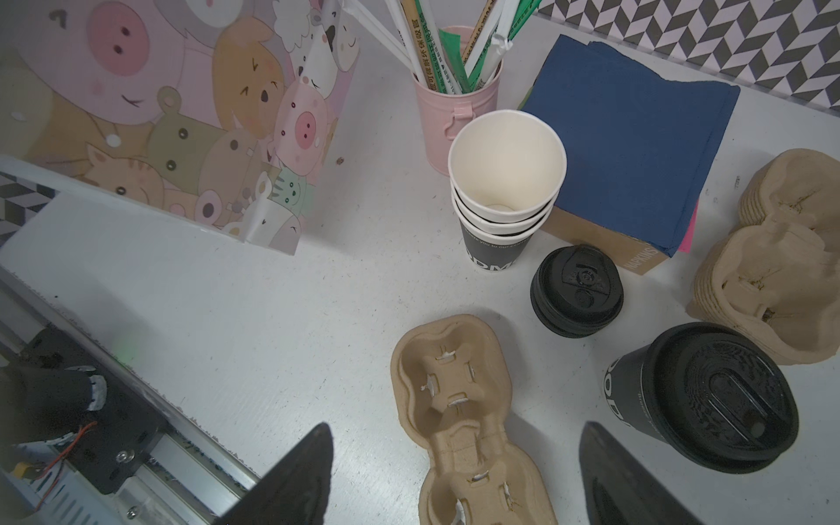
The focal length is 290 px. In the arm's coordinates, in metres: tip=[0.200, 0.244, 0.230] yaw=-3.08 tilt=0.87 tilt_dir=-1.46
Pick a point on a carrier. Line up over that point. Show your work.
Carrier: pixel (454, 400)
Where the gripper would land: (453, 418)
Offset right in the image ≈ 0.001 m
Offset up in the image ≈ 0.014 m
Image right, in the arm's axes = (cos(yaw), sin(yaw)) = (cos(-3.08), sin(-3.08)) = (-0.998, -0.062)
Image up, in the arm's axes = (-sin(yaw), cos(yaw)) = (0.062, -0.998)
Move = offset right × image right + offset up × image up = 0.001 × (-0.998, -0.062) + 0.014 × (0.062, -0.998) = (0.000, -0.014) m
Target = tip + move = (0.200, 0.244) + (0.000, -0.014) = (0.200, 0.230) m
Distance to move = √(0.000² + (-0.014)²) = 0.014 m
Lined up before moving (within 0.02 m)? 0.014 < 0.02, so yes
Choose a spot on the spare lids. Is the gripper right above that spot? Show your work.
Spare lids: pixel (575, 292)
Where the gripper would land: (453, 418)
Offset right in the image ≈ 0.121 m
Offset up in the image ≈ 0.105 m
Image right, in the arm's axes = (cos(yaw), sin(yaw)) = (cos(-3.08), sin(-3.08)) = (-0.998, -0.062)
Image up, in the arm's axes = (-sin(yaw), cos(yaw)) = (0.062, -0.998)
Move = offset right × image right + offset up × image up = 0.121 × (-0.998, -0.062) + 0.105 × (0.062, -0.998) = (-0.114, -0.112) m
Target = tip + move = (0.200, 0.244) + (-0.114, -0.112) = (0.086, 0.132) m
Distance to move = √((-0.114)² + (-0.112)²) = 0.160 m
Lined up (within 0.02 m)? 0.160 ≥ 0.02, so no
